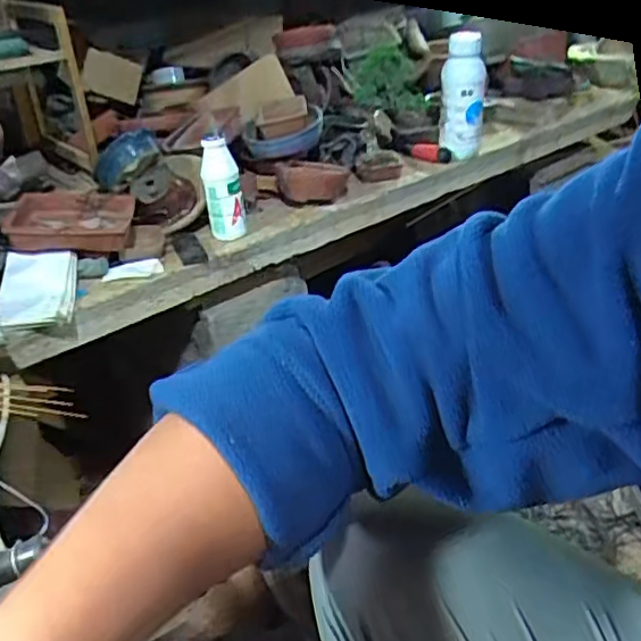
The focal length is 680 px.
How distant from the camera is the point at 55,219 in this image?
0.90m

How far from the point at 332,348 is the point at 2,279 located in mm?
666

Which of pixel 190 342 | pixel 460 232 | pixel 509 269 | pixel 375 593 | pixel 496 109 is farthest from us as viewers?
pixel 496 109

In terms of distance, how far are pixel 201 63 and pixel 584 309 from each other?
1.26 m

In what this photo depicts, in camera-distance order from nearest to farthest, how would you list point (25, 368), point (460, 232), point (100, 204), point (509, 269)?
point (509, 269), point (460, 232), point (25, 368), point (100, 204)

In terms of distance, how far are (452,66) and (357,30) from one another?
315mm

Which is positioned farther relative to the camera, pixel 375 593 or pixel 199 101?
pixel 199 101

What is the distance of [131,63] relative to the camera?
122.5cm

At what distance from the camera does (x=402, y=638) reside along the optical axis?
0.40m

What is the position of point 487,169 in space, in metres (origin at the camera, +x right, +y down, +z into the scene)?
(0.291, -0.263, 1.185)

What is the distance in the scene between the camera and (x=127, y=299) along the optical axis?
84.7 cm

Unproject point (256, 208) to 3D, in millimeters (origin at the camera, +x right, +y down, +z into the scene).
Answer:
(-94, -164, 994)

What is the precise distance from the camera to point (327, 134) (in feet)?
3.46

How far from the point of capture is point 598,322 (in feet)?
0.92

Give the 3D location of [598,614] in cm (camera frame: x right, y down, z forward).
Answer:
(16.7, 17.6, 40.7)

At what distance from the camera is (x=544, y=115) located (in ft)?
4.06

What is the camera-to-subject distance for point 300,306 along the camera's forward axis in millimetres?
360

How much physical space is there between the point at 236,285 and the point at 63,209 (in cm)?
25.8

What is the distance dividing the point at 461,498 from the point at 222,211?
0.64 m

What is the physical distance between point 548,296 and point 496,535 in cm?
18.2

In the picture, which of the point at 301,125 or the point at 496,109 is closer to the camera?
the point at 301,125

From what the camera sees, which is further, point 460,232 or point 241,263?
point 241,263

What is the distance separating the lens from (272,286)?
103.2cm
